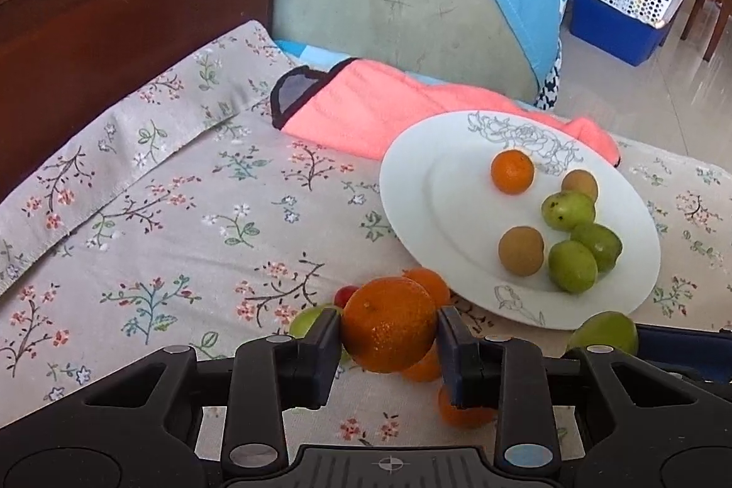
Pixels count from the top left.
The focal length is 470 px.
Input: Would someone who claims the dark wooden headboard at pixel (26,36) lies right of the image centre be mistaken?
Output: Yes
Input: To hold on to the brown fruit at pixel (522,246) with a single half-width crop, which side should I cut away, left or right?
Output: Left
